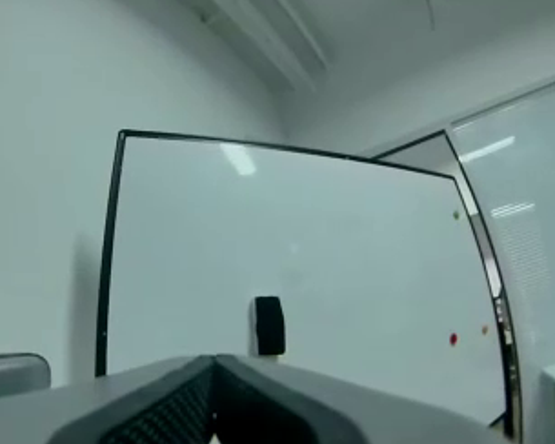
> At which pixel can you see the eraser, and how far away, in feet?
(x=266, y=328), 1.6 feet
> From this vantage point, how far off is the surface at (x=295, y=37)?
About 7.1 feet.
